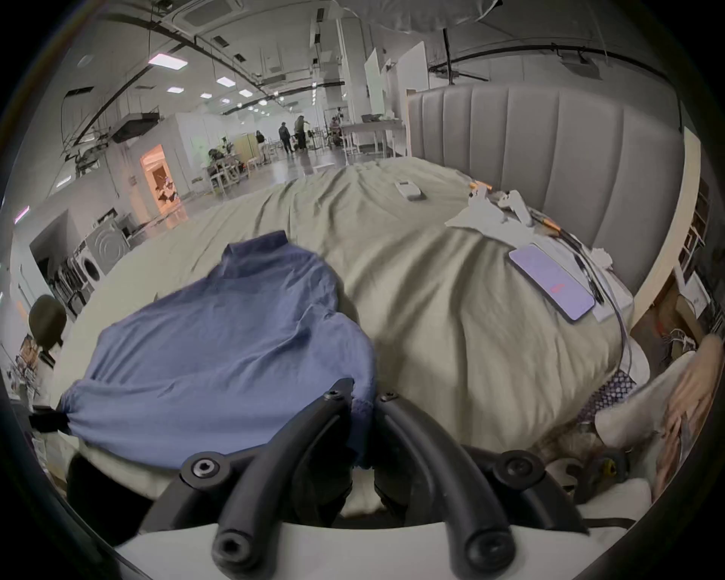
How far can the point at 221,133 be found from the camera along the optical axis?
464.3cm

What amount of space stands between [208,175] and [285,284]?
6783mm

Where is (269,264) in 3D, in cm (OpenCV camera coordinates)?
(-15.9, -4.4, 34.3)

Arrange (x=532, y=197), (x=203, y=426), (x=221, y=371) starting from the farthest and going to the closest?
(x=532, y=197)
(x=221, y=371)
(x=203, y=426)

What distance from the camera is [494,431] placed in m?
0.14

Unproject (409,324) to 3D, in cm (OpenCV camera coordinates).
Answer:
(5.3, 3.9, 23.6)

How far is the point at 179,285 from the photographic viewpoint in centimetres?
36.8

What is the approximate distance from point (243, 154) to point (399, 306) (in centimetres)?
775.1

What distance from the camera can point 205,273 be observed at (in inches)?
15.07

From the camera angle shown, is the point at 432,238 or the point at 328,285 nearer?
the point at 328,285

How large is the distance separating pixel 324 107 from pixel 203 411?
26.539 ft

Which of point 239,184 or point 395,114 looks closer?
point 395,114

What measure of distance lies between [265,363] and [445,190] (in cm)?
59.9

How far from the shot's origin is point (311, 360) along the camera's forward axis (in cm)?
19.4

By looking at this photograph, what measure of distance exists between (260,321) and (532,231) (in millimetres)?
523

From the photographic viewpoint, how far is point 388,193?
0.55 m

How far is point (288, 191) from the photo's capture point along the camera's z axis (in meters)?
0.73

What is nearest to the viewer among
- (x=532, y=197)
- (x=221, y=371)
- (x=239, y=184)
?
(x=221, y=371)

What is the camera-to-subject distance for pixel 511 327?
0.696ft

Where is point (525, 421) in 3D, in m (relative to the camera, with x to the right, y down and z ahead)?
(0.151, 0.122, 0.135)

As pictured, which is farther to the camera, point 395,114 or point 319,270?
point 395,114

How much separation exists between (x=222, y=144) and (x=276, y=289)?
7865 mm

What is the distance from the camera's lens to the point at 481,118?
44.5cm
